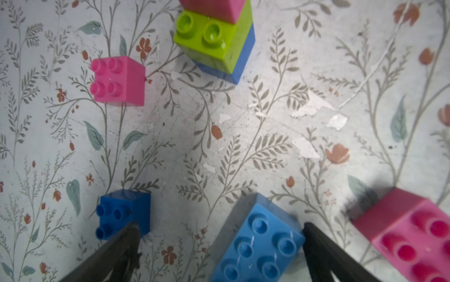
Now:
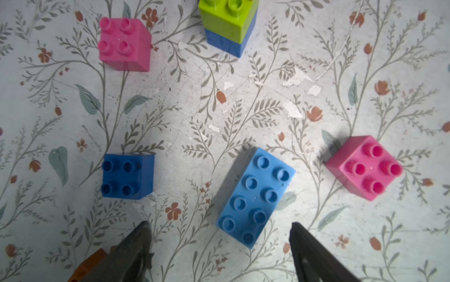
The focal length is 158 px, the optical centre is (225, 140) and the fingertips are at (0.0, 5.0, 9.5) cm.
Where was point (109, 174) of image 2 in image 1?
[104, 217]
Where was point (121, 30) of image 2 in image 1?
[110, 70]
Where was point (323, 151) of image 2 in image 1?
[349, 205]
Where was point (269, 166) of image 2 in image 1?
[268, 231]
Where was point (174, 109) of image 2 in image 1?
[167, 145]
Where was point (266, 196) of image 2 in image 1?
[263, 269]
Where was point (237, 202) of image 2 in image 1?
[228, 270]
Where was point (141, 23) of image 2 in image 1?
[129, 59]
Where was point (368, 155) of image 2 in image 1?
[423, 231]
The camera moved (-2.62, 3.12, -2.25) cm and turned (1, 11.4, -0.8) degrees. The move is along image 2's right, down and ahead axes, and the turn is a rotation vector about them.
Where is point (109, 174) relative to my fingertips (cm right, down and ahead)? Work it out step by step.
Same point in image 1: (104, 217)
Lens distortion: small
With the camera's turn undone = (104, 217) rotated by (-1, -11.4, 0.8) degrees = (41, 235)
Shift in x = 41 - 109 = -68 px
Pixels from centre = 41 - 225 = -184 px
Depth = (focal length · move right - pixels from centre · move ahead) / shift = (158 · (-2.62) - (-184) · (-2.25)) / (-68) = (-413.96 - 414) / (-68) = -827.96 / (-68) = 12.2 cm
Right of the camera ≈ -9.0 cm
Down from the camera ≈ 2.4 cm
From the fingertips = (right, down, depth) - fingertips = (-9.0, 2.4, 12.2) - (0.0, 5.0, 9.5) = (-9.0, -2.6, 2.7) cm
Between the fingers? no
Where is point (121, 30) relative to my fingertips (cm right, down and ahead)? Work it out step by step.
Same point in image 1: (110, 70)
Lens distortion: small
With the camera's turn undone = (110, 70) rotated by (-1, -11.4, 0.8) degrees = (56, 58)
Shift in x = 56 - 121 = -65 px
Pixels from centre = 56 - 225 = -169 px
Depth = (focal length · move right - pixels from centre · move ahead) / shift = (158 · (-2.62) - (-169) · (-2.25)) / (-65) = (-413.96 - 380.25) / (-65) = -794.21 / (-65) = 12.2 cm
Right of the camera ≈ -8.0 cm
Down from the camera ≈ -8.0 cm
From the fingertips = (right, down, depth) - fingertips = (-8.0, -8.0, 12.2) - (0.0, 5.0, 9.5) = (-8.0, -13.0, 2.7) cm
Between the fingers? no
